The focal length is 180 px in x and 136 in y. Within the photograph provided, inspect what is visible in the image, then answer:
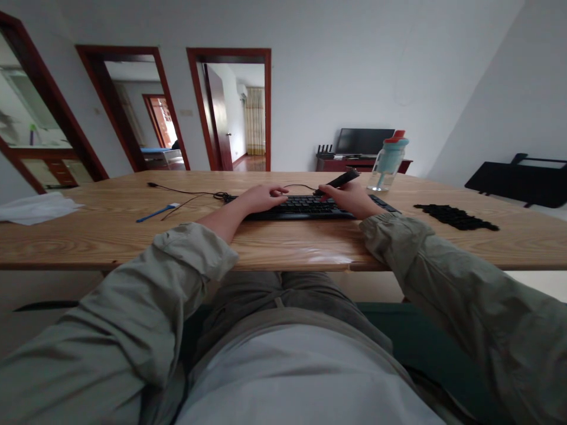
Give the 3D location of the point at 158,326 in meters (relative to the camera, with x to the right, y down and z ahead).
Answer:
(-0.126, 0.150, 0.179)

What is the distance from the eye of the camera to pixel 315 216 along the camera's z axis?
42.9 centimetres

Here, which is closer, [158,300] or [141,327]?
[141,327]

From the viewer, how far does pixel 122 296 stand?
0.569 ft

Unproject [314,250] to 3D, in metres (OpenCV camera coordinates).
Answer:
(0.052, 0.083, 0.315)

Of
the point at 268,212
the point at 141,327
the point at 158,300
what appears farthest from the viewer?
the point at 268,212

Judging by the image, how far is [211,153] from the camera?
2.632m

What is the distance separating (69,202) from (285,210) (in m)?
0.595

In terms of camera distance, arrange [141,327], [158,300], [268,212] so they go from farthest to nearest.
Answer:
[268,212]
[158,300]
[141,327]

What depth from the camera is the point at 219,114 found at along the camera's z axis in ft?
8.173

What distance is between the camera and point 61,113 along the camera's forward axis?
161.5cm

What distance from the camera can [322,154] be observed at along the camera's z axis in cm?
253.5

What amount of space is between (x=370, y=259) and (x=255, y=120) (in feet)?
20.422

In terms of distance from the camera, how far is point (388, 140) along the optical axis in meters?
0.572

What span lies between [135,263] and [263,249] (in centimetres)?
17.4

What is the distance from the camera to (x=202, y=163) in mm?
2663

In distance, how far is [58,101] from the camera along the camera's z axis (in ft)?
5.147

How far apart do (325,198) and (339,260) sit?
17.6cm

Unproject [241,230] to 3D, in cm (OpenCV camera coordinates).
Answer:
(-8.7, 4.7, 36.7)

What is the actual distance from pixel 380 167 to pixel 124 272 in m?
0.710

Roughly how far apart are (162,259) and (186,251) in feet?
0.092
